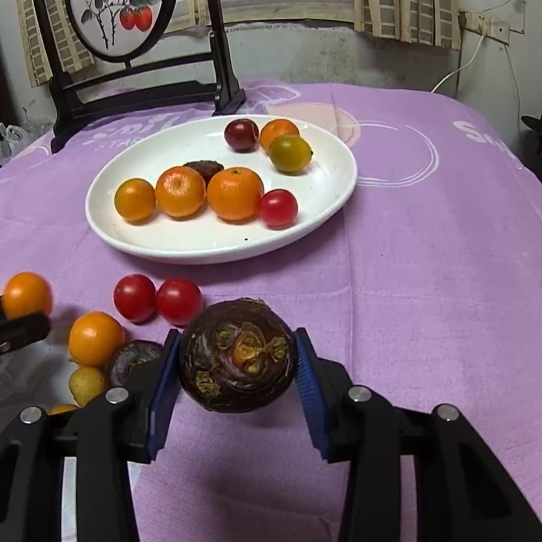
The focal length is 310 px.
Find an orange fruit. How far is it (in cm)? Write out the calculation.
Pixel: (234, 189)
Edge pixels: (207, 194), (262, 194)
Size in the image = 262 - 207 = 55 px
True size: about 4.3 cm
Distance from the camera = focal length * true size / size in the image = 310 * 4.3 / 55 = 24.2 cm
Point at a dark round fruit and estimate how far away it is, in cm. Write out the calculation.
Pixel: (237, 346)
Edge pixels: (180, 355), (296, 355)
Size in the image = 296 - 180 = 116 px
True size: about 4.2 cm
Distance from the camera = focal length * true size / size in the image = 310 * 4.2 / 116 = 11.2 cm
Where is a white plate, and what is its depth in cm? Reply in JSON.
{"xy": [322, 187], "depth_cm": 27.0}
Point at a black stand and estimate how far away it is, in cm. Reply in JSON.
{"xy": [74, 113], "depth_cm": 50.4}
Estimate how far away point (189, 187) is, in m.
0.24
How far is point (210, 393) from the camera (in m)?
0.10
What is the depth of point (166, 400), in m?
0.09
